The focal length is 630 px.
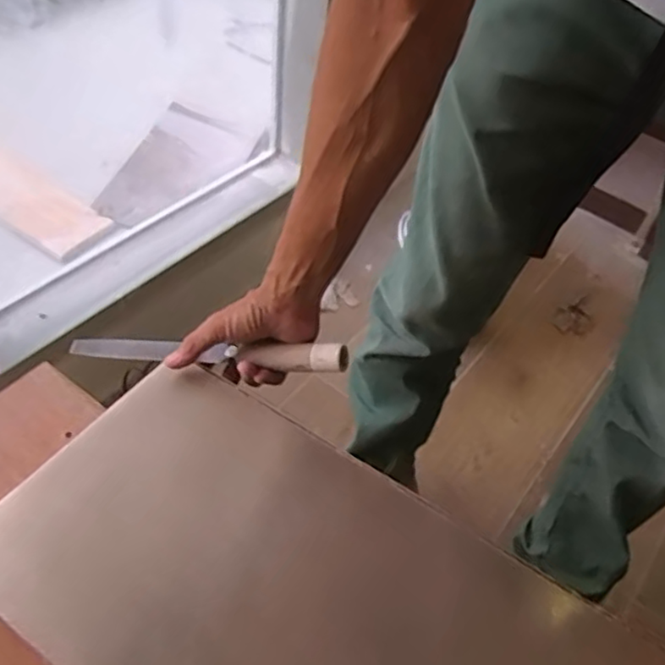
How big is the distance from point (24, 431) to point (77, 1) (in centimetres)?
212.1

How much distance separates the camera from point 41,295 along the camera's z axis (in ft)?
3.207

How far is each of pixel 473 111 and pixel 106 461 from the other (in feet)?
1.335

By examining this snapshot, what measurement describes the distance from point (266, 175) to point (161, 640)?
0.936 m

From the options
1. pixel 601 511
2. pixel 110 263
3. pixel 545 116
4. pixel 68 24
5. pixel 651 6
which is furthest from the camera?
pixel 68 24

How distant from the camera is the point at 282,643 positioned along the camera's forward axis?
1.663ft

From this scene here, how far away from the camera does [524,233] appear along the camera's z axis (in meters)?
0.531

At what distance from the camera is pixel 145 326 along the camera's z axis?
1.040 m

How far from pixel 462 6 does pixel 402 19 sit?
38mm

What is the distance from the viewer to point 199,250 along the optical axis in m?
1.090

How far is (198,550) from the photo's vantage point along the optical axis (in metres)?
0.507

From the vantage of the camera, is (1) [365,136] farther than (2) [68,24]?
No

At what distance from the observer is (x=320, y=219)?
472 millimetres

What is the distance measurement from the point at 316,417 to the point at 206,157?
1.708 feet

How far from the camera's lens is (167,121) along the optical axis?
1142 mm

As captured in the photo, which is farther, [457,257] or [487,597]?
[457,257]

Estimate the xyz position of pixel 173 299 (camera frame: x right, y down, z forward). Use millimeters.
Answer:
(-268, -56, 1070)

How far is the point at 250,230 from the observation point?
115.8 cm

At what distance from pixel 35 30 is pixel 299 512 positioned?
2.169 m

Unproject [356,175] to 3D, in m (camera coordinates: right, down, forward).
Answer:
(0.017, -0.109, 0.441)

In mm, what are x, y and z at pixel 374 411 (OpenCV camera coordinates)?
(50, 95, 758)

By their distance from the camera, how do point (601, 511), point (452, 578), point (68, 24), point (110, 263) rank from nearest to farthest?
point (452, 578), point (601, 511), point (110, 263), point (68, 24)

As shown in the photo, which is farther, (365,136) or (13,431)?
(13,431)
